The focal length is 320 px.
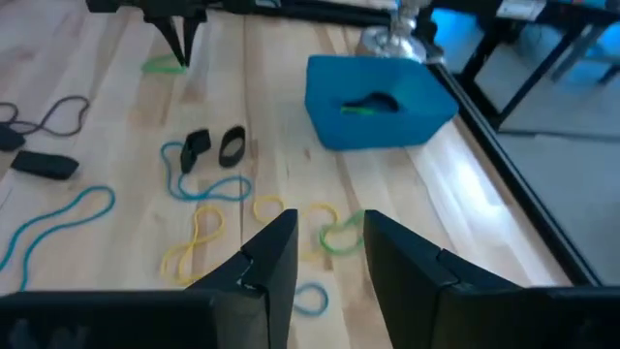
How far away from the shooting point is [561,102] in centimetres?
251.3

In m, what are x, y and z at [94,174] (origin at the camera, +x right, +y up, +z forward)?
(-0.217, -0.003, 0.319)

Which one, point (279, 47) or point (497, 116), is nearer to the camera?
point (279, 47)

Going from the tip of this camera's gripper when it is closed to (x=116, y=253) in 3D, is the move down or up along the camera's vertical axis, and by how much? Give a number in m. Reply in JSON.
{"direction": "down", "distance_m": 0.052}

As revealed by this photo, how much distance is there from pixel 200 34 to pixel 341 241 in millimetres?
426

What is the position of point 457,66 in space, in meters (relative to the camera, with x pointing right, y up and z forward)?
(1.026, 0.727, 2.154)

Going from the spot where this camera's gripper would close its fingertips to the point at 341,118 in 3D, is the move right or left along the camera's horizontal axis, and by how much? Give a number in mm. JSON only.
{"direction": "right", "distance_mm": 28}

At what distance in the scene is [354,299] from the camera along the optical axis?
11.40 inches

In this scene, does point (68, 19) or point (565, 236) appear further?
point (68, 19)

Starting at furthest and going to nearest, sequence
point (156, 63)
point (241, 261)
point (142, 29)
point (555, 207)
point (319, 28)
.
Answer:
point (555, 207)
point (319, 28)
point (142, 29)
point (156, 63)
point (241, 261)

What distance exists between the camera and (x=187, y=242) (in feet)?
0.961

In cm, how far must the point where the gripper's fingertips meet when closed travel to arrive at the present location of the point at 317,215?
23.3

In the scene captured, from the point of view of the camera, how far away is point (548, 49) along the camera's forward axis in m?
2.864

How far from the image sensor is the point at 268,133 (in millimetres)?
408

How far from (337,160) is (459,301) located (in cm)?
34.8

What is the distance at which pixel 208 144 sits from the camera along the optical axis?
14.50 inches

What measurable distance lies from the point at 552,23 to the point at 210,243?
1595mm

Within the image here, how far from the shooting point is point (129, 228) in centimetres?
29.1

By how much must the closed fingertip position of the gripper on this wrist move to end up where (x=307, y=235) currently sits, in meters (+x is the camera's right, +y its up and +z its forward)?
(-0.011, -0.045, 0.214)

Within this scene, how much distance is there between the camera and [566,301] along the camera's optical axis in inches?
1.40

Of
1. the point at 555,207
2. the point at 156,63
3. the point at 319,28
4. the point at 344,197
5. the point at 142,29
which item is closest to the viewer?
the point at 344,197

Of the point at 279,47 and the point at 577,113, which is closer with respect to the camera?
the point at 279,47

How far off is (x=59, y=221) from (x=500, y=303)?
346mm

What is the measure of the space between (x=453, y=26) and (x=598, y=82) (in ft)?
4.831

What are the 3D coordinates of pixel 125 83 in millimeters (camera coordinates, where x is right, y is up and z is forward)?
(-242, 117, 415)

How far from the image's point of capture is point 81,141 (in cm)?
34.3
